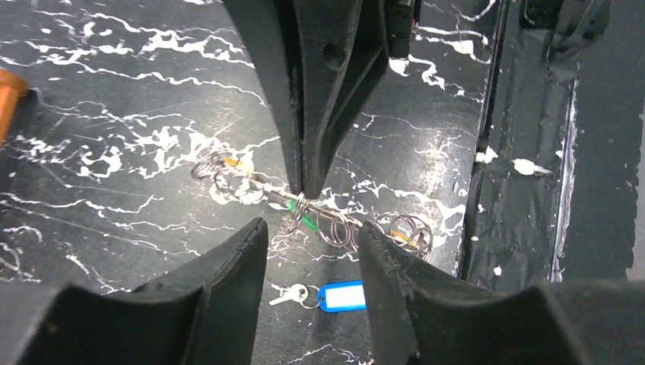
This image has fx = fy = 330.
(1) Give the depth of the point at (265, 169) relative to the camera. Tell me briefly.
Solution: It's 29.1 cm away.
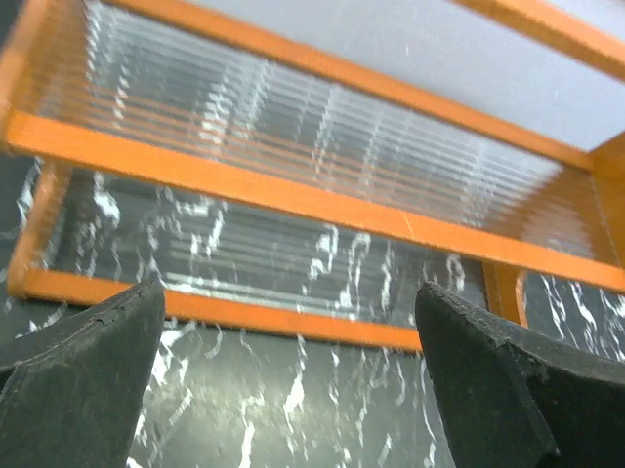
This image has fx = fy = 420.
(2) Give the depth of the point at (305, 85) relative to the camera. Tell me briefly.
Solution: It's 32.7 cm away.
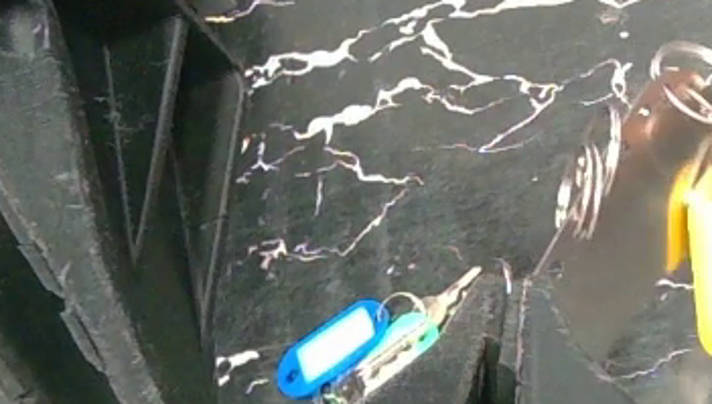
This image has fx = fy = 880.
(3) Give the depth of the point at (483, 226) relative to the camera. Tell me briefly.
Solution: It's 33.7 cm away.
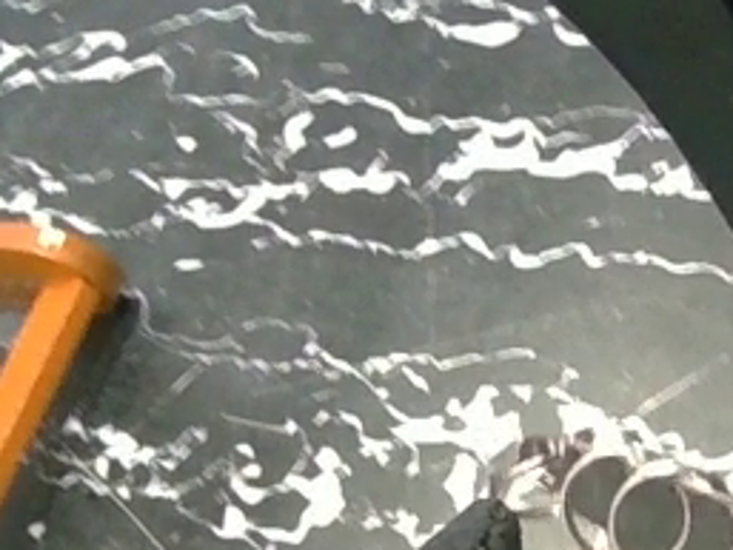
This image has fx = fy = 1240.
(4) Give the depth of the point at (232, 520) relative to the camera. Tell me briefly.
Solution: It's 38.8 cm away.
